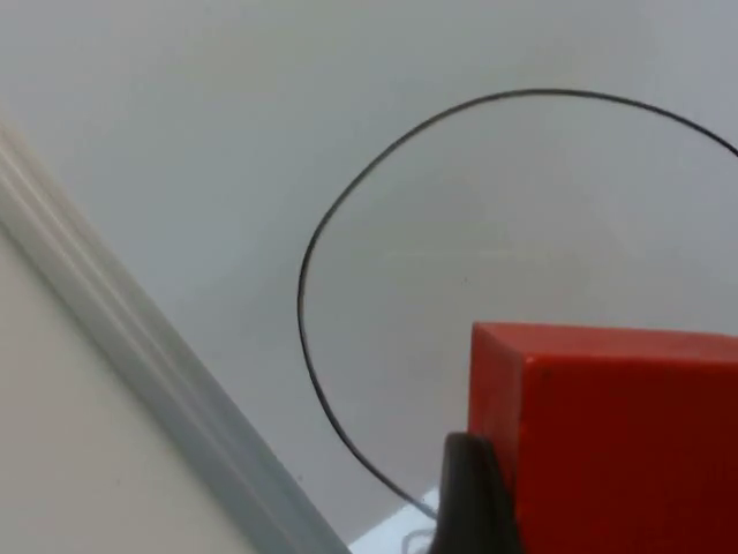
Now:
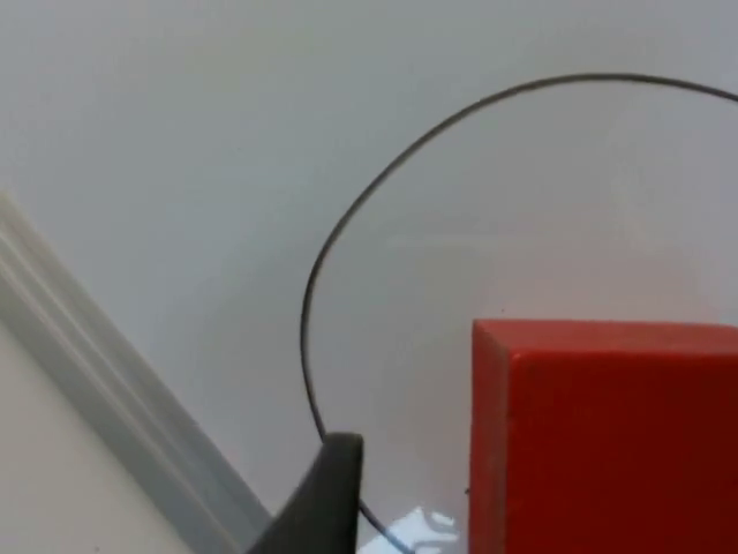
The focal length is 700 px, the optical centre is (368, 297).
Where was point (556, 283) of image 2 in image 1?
[510, 256]
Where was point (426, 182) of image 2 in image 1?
[403, 172]
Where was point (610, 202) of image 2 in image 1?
[554, 190]
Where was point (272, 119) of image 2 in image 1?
[277, 118]
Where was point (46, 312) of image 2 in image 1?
[86, 275]
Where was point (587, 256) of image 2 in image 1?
[535, 234]
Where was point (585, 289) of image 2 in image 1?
[533, 261]
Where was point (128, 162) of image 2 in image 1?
[157, 151]
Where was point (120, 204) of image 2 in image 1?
[150, 187]
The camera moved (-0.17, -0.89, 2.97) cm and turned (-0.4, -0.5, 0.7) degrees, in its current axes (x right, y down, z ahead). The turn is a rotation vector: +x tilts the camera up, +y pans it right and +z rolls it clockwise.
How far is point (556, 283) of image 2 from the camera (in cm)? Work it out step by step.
Same point in image 1: (510, 256)
Lens distortion: small
Without the rotation = (510, 256) rotated by (0.4, 0.5, -0.7) degrees = (516, 249)
Shift in x = 516 - 556 = -40 px
Pixels from centre = 516 - 368 = 148 px
Depth = (focal length * move right - pixels from centre * move ahead) / shift = (700 * (-0.17) - 148 * 2.97) / (-40) = (-119 - 439.56) / (-40) = -558.56 / (-40) = 14.0 cm
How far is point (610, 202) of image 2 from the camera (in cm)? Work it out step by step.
Same point in image 1: (554, 190)
Lens distortion: small
Without the rotation = (554, 190) rotated by (0.4, 0.5, -0.7) degrees = (559, 182)
Shift in x = 559 - 610 = -51 px
Pixels from centre = 559 - 368 = 191 px
Depth = (focal length * move right - pixels from centre * move ahead) / shift = (700 * (-0.17) - 191 * 2.97) / (-51) = (-119 - 567.27) / (-51) = -686.27 / (-51) = 13.5 cm
